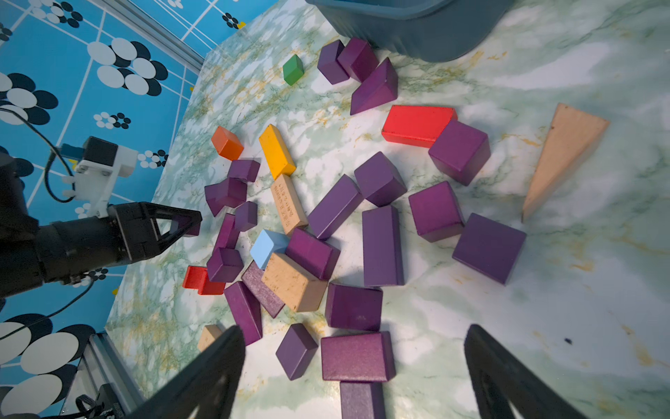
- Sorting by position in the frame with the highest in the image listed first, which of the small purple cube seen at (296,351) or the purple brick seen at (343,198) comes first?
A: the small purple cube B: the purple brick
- B: the purple brick
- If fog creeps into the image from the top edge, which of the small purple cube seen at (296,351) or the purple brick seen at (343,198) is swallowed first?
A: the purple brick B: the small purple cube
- A: the purple brick
